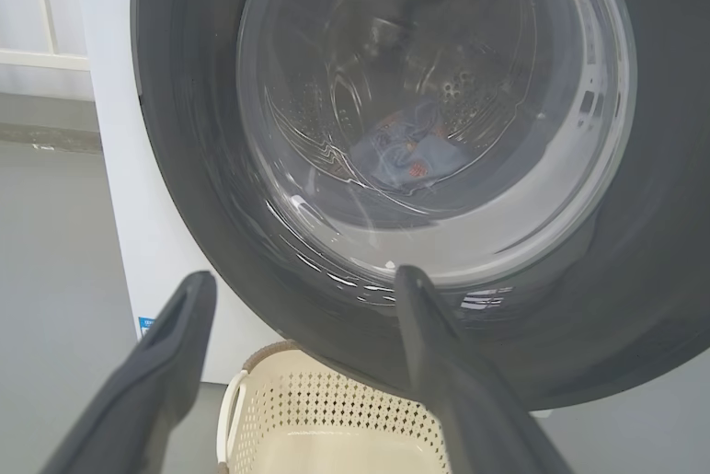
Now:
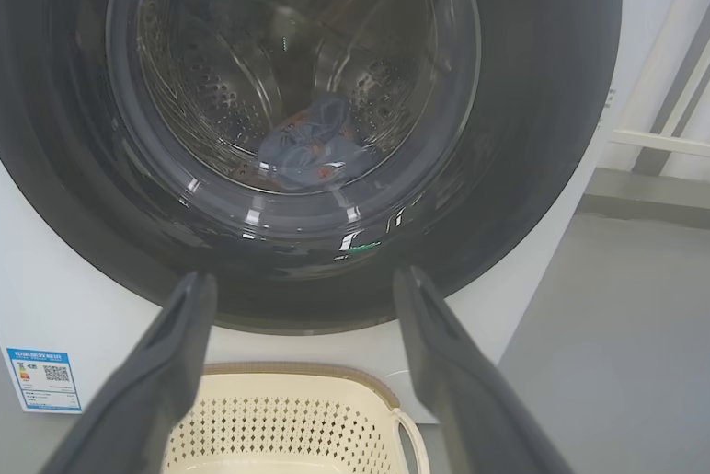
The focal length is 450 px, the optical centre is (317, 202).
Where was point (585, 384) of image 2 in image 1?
[676, 390]
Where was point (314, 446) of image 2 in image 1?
[398, 425]
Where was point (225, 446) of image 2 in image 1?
[318, 418]
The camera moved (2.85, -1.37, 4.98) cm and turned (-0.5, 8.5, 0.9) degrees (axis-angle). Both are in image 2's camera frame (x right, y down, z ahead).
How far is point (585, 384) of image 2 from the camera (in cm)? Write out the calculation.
Match in image 1: (676, 390)
Lens distortion: too large to triangulate
Depth by eye ≈ 73.5 cm
